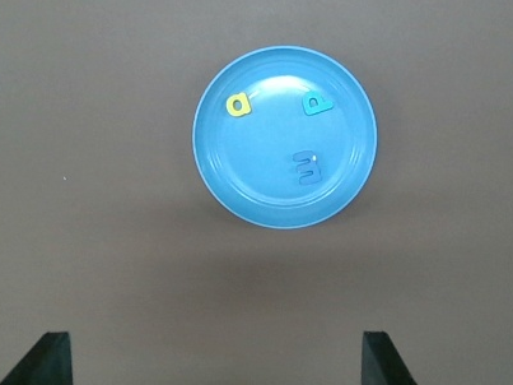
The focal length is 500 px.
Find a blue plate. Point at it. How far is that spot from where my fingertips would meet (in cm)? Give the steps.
Where the fingertips would meet: at (218, 342), depth ≈ 16.4 cm
Blue plate: at (284, 134), depth ≈ 54.7 cm
Ahead = object depth − fingertip depth = 54.7 − 16.4 = 38.3 cm
Right of the fingertips ≈ 4.9 cm
Down from the fingertips ≈ -8.6 cm
Straight-line distance = √(ahead² + right² + down²) = √(38.3² + 4.9² + (-8.6)²) = 39.6 cm
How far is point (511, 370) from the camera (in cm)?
57.5
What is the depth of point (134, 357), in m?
0.60
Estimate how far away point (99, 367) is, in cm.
60.6
